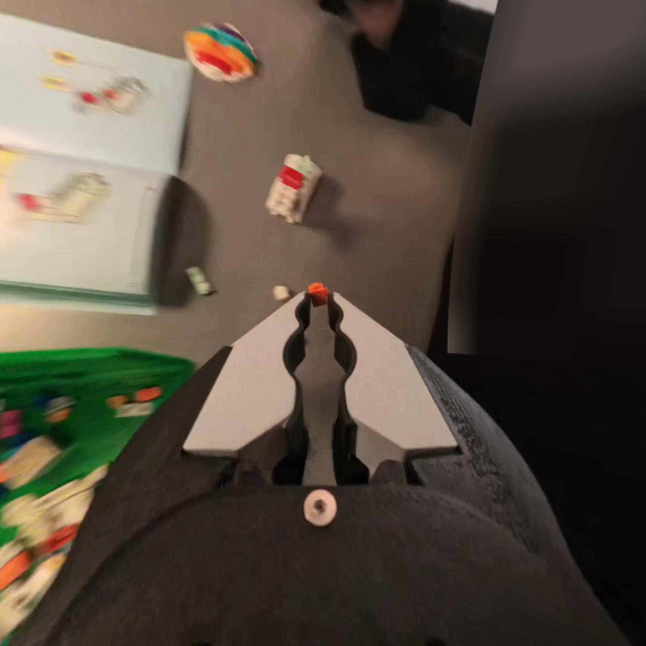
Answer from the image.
Give me the direct distance from the surface at (268, 426) to the surface at (413, 380). (in cm) -> 4.4 centimeters or so.
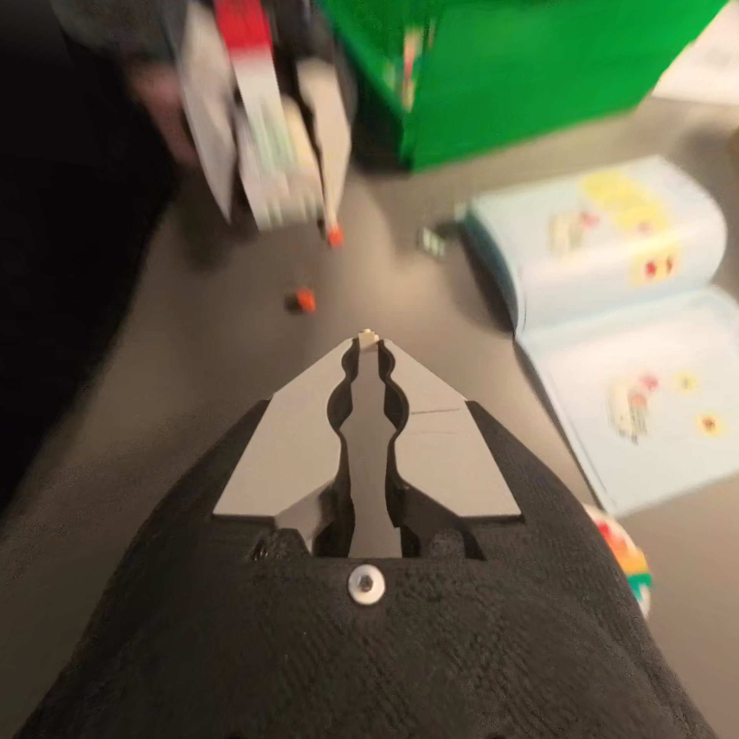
Give me the direct distance from the surface at (684, 508) to the surface at (123, 347). (in cm) -> 37.8 centimeters or so.
